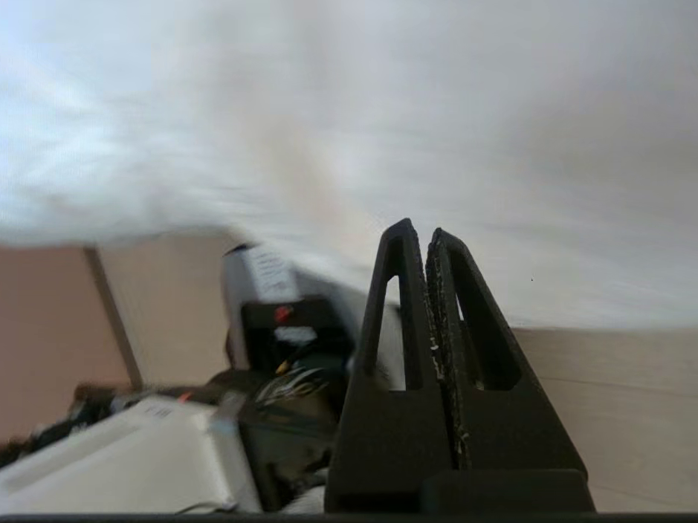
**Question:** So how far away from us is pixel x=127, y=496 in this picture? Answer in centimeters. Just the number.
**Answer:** 54.0

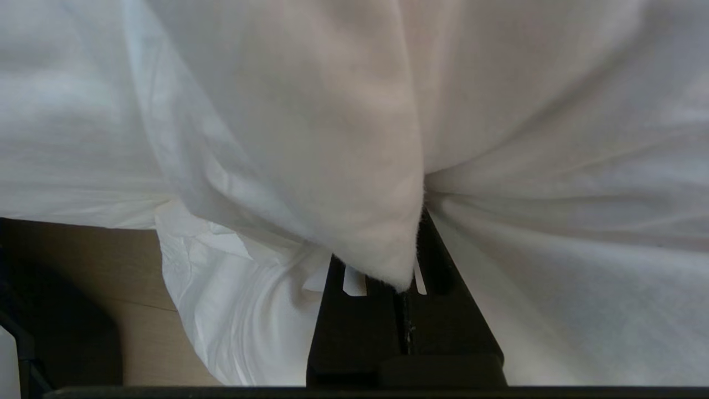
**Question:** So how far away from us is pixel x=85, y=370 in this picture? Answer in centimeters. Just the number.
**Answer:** 47.2

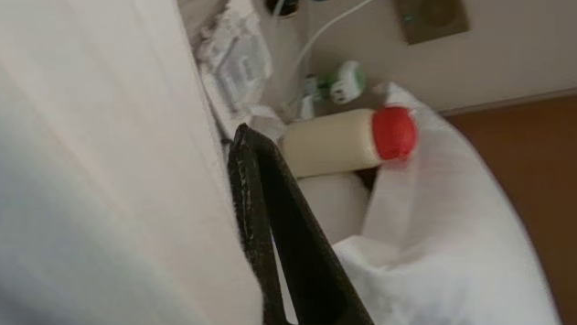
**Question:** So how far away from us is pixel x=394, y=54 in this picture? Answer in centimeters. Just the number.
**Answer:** 98.8

